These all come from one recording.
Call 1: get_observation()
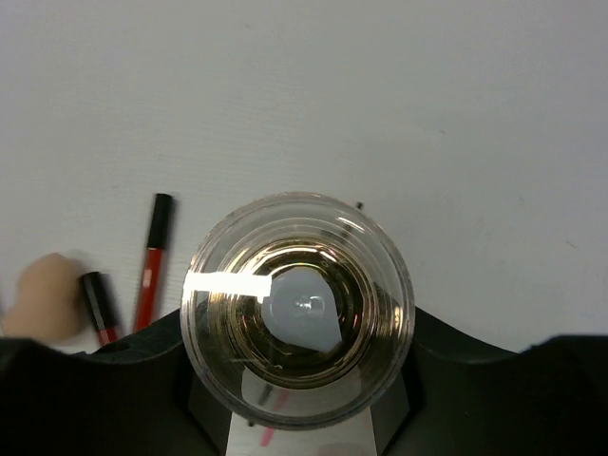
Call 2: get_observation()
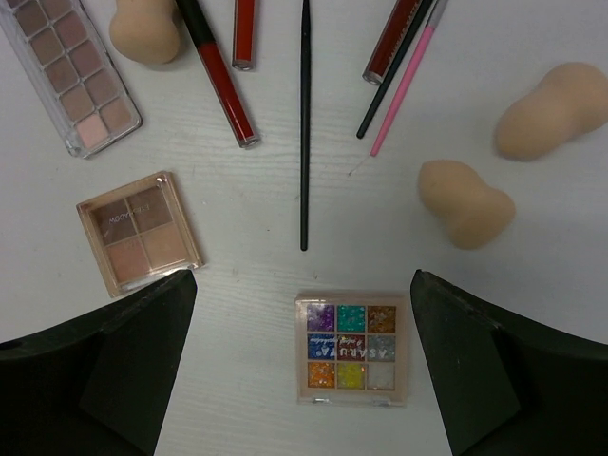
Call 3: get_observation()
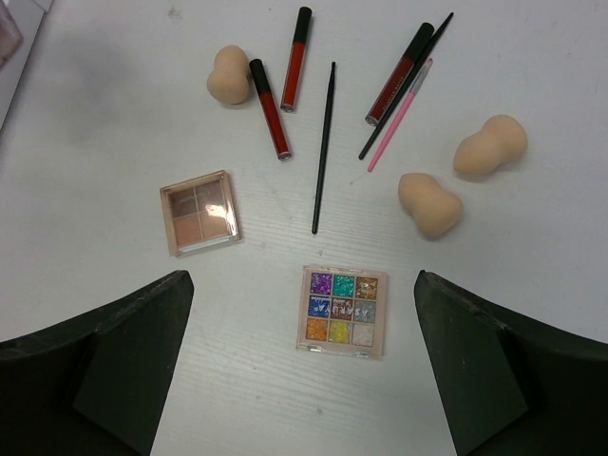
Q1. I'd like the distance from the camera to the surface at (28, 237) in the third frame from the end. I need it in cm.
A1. 25.8

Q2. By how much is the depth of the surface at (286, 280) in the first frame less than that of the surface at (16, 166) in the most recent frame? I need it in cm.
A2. 33.5

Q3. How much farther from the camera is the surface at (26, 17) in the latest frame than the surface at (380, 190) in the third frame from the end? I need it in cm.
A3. 13.6

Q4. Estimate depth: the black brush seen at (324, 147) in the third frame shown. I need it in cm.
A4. 33.8

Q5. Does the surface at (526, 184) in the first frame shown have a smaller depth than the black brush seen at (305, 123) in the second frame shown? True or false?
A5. False.

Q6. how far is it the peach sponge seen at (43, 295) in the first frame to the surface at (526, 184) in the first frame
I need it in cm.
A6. 33.2

